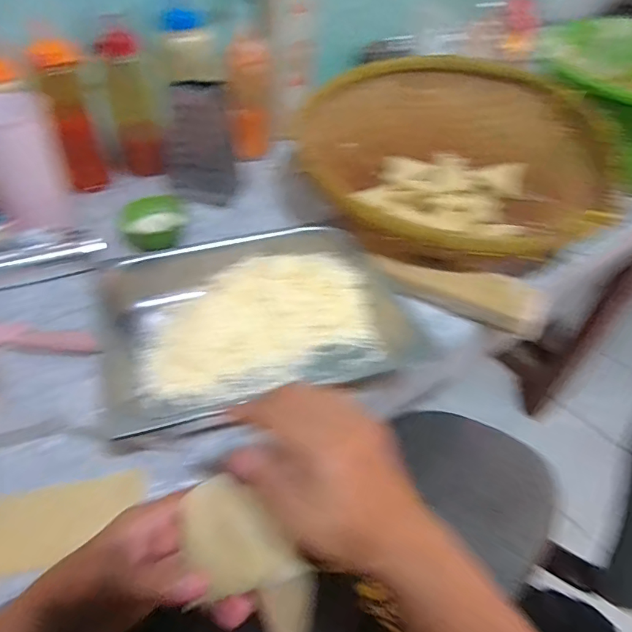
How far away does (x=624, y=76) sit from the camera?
2.862 feet

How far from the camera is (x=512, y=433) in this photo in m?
1.291

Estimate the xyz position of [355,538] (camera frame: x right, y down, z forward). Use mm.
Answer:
(20, 115, 236)

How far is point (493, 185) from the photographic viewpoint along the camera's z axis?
763 millimetres

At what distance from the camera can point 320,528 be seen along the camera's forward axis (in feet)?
0.779

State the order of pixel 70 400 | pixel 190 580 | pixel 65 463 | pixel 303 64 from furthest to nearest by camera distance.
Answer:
pixel 303 64 → pixel 70 400 → pixel 65 463 → pixel 190 580

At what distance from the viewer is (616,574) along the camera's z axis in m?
0.597

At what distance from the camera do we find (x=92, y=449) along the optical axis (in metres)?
0.430

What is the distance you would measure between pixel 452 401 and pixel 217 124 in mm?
995

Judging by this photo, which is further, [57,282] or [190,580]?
[57,282]

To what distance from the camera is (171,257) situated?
22.50 inches

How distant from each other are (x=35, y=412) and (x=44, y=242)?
26.2 cm

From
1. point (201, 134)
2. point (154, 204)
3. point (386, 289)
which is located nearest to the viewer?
point (386, 289)

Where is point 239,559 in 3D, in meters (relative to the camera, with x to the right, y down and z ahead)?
(-0.046, 0.145, 0.267)

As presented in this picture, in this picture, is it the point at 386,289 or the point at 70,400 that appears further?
the point at 386,289

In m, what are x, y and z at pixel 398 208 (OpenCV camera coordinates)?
(0.110, -0.145, 0.659)

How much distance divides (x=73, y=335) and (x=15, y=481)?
0.178 meters

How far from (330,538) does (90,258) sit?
1.663 ft

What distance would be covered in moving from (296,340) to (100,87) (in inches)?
21.59

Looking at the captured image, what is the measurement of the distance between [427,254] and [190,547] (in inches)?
17.46

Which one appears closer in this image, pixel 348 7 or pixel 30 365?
pixel 30 365

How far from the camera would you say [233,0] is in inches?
30.31

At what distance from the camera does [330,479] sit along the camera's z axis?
9.51 inches
